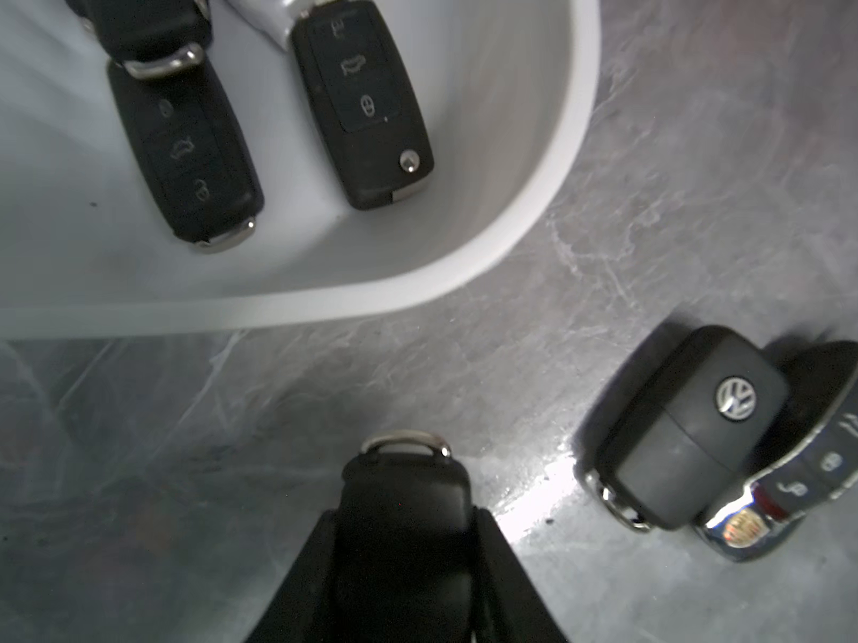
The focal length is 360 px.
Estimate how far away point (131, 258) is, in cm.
13.1
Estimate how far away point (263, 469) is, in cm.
13.2
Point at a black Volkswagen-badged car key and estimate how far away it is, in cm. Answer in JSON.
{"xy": [365, 108], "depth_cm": 11.9}
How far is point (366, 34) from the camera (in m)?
0.121
